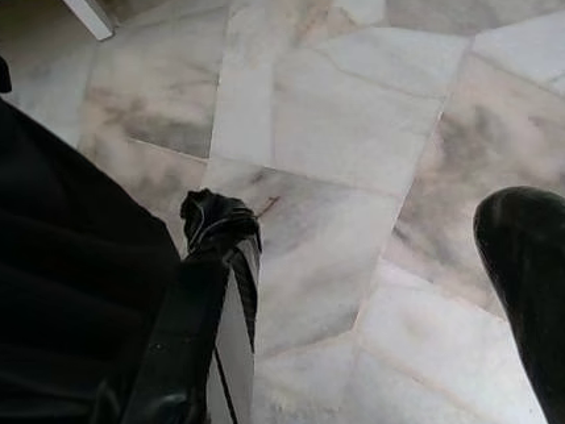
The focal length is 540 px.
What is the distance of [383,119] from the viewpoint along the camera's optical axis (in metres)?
0.834

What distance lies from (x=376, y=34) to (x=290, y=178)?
0.957 feet

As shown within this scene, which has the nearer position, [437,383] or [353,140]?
[437,383]

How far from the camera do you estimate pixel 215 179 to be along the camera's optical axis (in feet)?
2.939

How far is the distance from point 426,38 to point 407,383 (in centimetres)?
54.6

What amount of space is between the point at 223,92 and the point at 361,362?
54.0 cm

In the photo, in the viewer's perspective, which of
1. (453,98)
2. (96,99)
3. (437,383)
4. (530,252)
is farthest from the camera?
(96,99)

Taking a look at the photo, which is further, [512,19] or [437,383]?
[512,19]

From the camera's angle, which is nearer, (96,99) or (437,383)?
(437,383)

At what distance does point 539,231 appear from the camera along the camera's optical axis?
0.077 m

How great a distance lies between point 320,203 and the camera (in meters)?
0.808

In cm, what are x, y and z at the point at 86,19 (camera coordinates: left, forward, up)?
(39.2, 110.3, 38.6)

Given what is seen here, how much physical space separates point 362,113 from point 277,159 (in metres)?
0.155

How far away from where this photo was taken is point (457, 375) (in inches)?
25.31

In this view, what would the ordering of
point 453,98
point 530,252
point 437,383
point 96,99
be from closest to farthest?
1. point 530,252
2. point 437,383
3. point 453,98
4. point 96,99

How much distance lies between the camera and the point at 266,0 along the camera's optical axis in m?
1.031

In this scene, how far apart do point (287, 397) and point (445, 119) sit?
1.519 feet

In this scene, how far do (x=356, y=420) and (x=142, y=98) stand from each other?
70.6 cm

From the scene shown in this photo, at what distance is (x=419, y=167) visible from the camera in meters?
0.778

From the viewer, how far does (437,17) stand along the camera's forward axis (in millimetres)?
878

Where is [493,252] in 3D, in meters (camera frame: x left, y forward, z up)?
(-0.037, 0.093, -0.007)

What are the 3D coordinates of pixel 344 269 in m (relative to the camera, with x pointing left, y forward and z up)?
(-0.088, 0.749, -0.081)

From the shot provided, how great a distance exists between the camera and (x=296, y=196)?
0.826m
